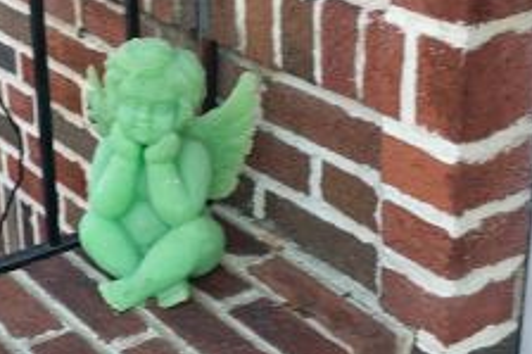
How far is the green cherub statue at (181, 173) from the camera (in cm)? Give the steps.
Opposite edges: (177, 45), (161, 308)
True size ≈ 37.1 cm
Apparent size = √((177 − 161)² + (308 − 45)²) = 263 px
Focal length ≈ 1190 px
Depth = focal length × true size / apparent size = 1190 × 37.1 / 263 = 167.9 cm
